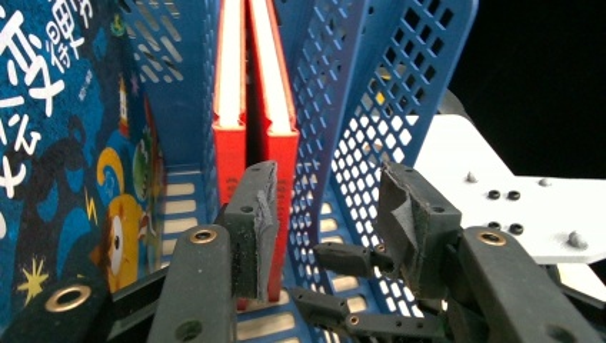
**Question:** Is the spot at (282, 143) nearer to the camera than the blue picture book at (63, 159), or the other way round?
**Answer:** The spot at (282, 143) is closer to the camera.

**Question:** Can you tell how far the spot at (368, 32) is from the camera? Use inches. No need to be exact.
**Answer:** 11 inches or so.

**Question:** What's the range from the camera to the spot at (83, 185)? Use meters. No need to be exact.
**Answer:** Looks like 0.15 meters.

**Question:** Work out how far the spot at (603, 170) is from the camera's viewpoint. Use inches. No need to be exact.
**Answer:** 39 inches from the camera.

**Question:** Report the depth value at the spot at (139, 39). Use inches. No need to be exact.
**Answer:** It's about 9 inches away.

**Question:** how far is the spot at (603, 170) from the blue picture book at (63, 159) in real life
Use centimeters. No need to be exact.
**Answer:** It's about 136 centimeters.

